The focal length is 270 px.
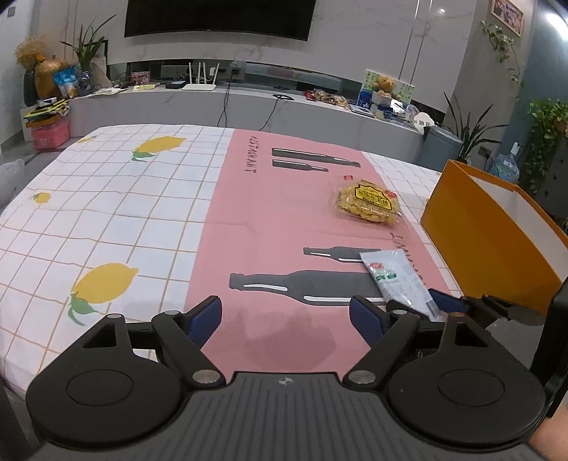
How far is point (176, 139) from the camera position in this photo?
1.521ft

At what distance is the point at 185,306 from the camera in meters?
0.21

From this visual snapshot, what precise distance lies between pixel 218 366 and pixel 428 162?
1.68 meters

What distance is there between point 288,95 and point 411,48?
3.095 ft

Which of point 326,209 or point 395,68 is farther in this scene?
point 395,68

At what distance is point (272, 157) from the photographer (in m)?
0.45

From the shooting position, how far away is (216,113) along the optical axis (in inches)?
53.95

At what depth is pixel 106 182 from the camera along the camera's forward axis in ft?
1.06

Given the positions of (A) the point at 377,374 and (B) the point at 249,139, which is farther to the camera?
(B) the point at 249,139

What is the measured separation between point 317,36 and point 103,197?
5.297 feet

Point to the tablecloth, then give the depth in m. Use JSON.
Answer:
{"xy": [106, 220], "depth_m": 0.265}

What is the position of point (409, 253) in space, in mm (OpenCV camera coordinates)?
(159, 19, 314)

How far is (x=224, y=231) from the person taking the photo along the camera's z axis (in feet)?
0.94

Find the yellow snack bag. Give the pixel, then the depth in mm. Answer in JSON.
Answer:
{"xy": [367, 205], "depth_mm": 337}

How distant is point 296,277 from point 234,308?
2.74 inches

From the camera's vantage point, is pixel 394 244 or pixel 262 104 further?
pixel 262 104

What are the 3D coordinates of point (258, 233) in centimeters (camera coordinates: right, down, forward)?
(-3.0, -0.6, 29.5)

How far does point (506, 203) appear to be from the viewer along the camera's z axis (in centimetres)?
37.2

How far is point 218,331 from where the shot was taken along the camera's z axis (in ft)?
0.65

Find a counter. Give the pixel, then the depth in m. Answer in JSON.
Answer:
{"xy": [248, 103], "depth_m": 1.346}
